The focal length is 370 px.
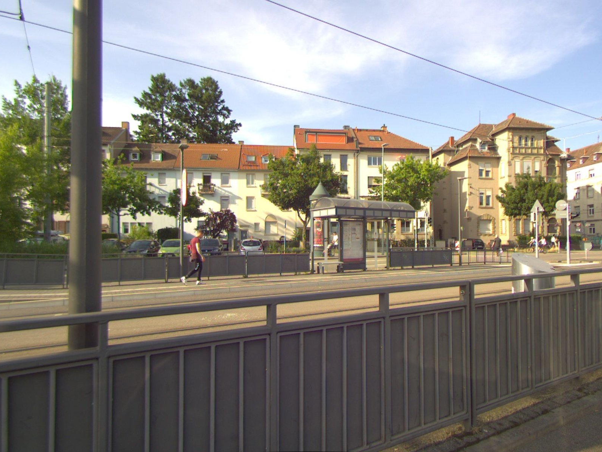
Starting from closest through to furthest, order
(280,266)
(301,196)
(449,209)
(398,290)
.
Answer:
(398,290)
(280,266)
(301,196)
(449,209)

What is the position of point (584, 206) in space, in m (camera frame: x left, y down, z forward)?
(-52.47, -3.36, 66.99)

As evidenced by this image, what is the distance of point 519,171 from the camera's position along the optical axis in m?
41.6

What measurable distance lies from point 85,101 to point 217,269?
40.5ft

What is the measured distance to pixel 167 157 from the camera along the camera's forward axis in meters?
48.8

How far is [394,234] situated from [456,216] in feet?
40.2

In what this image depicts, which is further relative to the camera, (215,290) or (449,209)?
(449,209)

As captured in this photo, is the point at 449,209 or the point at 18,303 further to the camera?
the point at 449,209

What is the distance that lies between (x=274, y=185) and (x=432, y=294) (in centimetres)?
3074

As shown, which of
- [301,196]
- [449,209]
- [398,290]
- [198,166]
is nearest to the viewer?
[398,290]

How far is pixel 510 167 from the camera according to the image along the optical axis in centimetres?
4924

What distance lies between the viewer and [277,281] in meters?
11.6

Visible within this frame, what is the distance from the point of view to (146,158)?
48.2 meters

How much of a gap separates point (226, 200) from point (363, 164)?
18.8 meters

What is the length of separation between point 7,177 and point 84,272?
1239 centimetres

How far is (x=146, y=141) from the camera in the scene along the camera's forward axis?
170 ft

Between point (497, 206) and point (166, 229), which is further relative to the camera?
point (497, 206)

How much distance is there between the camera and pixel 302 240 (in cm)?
3963

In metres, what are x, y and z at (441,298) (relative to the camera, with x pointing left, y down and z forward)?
(-3.48, 1.74, 9.07)

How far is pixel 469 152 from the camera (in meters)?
50.5

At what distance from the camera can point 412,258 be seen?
722 inches

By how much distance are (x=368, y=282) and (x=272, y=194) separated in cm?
2691

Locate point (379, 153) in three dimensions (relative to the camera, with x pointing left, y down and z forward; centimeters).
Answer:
(-1073, -946, 5002)
